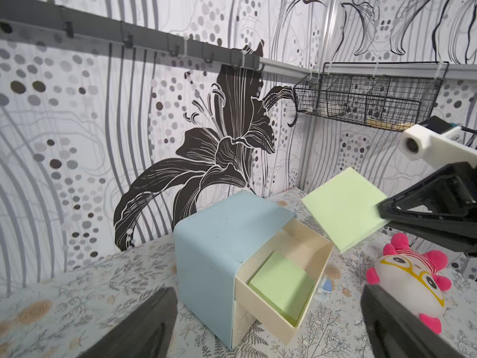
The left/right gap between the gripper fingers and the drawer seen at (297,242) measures six centimetres right.
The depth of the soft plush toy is forty centimetres.
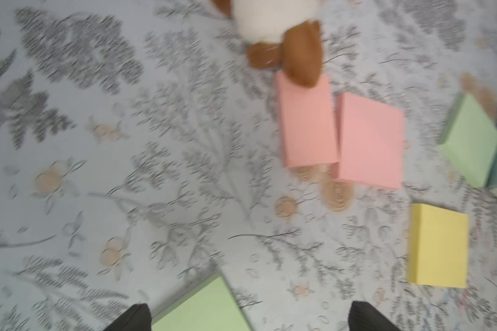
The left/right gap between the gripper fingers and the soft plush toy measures two centimetres right.
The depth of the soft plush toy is sixteen centimetres.
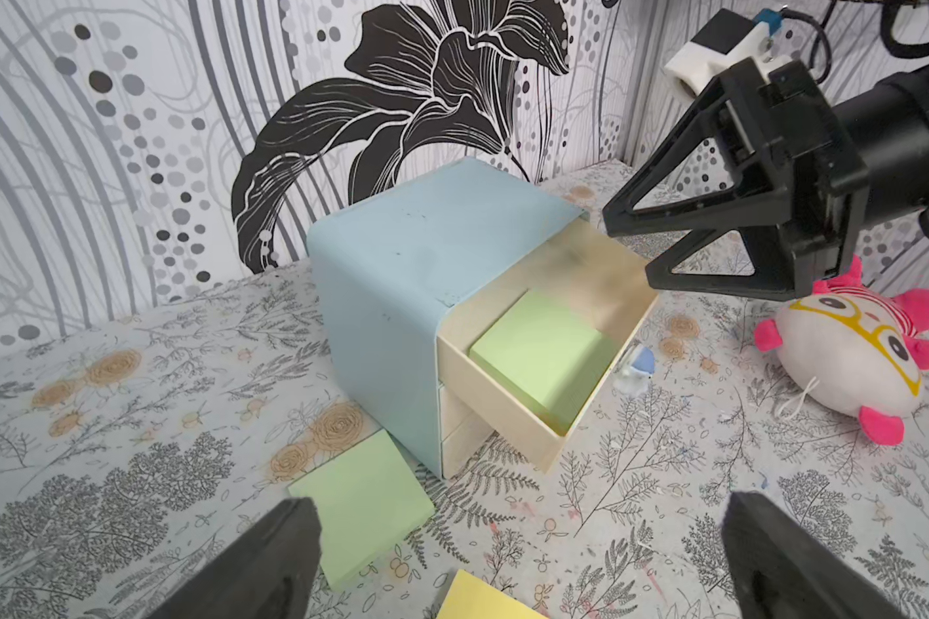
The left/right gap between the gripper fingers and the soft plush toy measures thirty centimetres right.
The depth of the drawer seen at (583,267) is thirty-six centimetres.
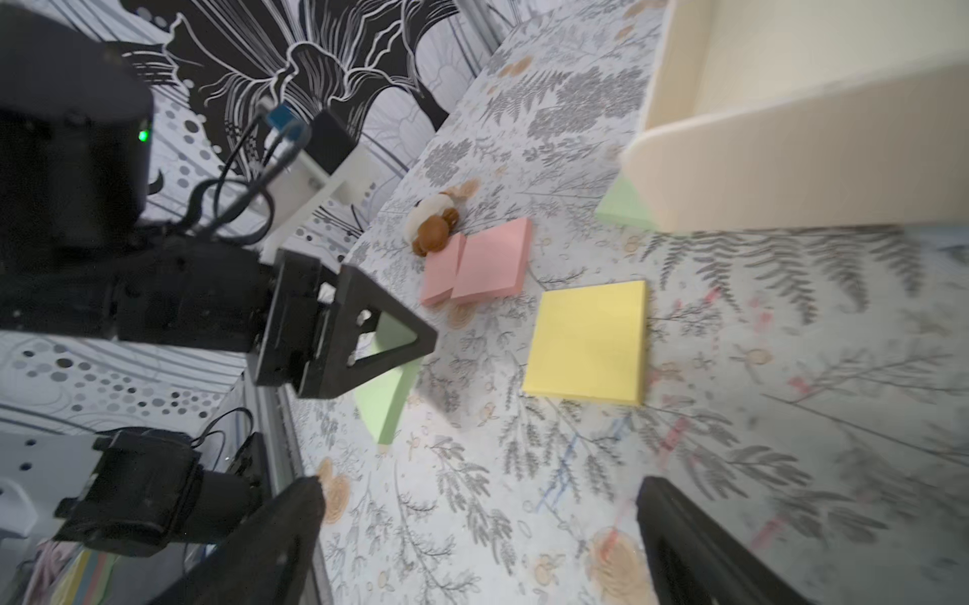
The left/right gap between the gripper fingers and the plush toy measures six centimetres left.
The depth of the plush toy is forty centimetres.
